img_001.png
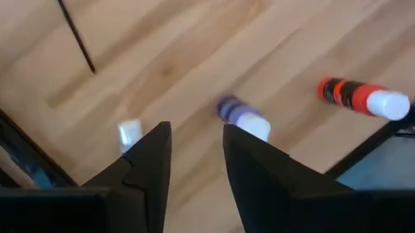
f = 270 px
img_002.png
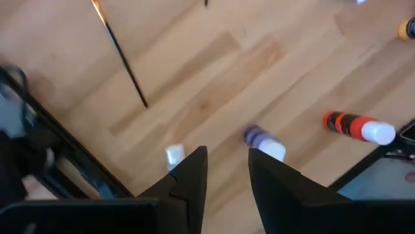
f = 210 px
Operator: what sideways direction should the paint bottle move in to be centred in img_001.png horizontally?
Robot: left
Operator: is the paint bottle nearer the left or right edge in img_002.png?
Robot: right
